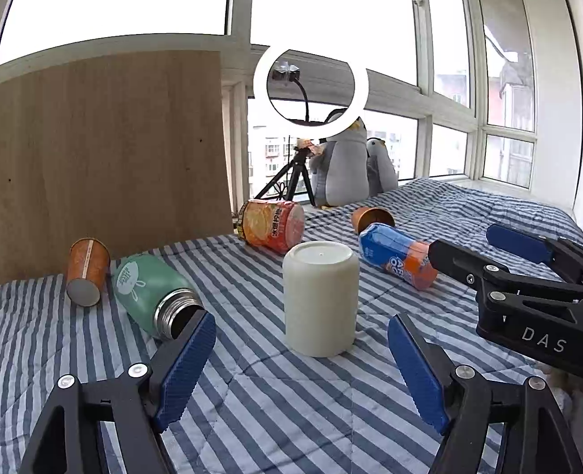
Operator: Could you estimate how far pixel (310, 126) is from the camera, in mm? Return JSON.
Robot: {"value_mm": 606}
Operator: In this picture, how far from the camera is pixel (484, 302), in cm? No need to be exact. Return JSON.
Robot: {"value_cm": 10}
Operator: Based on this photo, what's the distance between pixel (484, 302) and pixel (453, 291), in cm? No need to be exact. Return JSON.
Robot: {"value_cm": 29}
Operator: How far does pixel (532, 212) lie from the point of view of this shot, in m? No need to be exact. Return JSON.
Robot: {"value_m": 0.55}
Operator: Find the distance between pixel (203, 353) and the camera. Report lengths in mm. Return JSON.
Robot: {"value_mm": 103}
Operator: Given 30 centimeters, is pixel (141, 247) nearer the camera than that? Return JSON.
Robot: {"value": false}
